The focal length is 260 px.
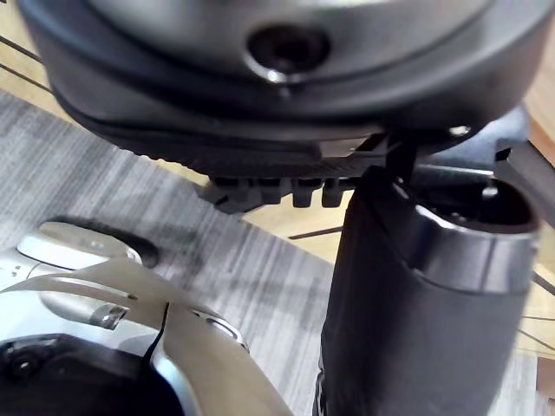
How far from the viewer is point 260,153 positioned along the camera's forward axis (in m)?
0.065

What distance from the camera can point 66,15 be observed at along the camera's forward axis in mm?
40

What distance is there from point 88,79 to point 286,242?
26.91 inches

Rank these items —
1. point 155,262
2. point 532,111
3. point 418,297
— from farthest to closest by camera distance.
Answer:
point 155,262 → point 532,111 → point 418,297

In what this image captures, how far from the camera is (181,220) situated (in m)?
0.598

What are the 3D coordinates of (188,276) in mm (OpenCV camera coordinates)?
(-235, 128, 605)

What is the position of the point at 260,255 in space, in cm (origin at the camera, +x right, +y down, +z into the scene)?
(-7.6, 9.0, 69.0)

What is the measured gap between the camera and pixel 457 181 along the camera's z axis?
0.059m

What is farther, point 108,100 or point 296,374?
point 296,374

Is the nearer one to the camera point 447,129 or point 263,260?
point 447,129

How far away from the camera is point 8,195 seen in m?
0.470

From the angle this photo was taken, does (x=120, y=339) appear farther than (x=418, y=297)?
Yes

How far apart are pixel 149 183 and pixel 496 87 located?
0.627 metres

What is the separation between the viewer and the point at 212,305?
2.076 feet

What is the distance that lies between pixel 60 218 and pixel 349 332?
2.098ft

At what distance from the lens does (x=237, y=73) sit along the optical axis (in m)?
0.046

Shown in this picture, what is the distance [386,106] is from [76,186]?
2.114 ft

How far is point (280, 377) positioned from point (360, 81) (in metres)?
0.815

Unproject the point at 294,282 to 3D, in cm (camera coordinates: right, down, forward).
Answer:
(1.5, 17.4, 73.8)

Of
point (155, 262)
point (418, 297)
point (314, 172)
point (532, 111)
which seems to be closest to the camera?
point (418, 297)

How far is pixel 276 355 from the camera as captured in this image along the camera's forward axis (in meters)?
0.713

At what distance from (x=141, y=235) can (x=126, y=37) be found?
59.8 cm

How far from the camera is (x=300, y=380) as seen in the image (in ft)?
2.449
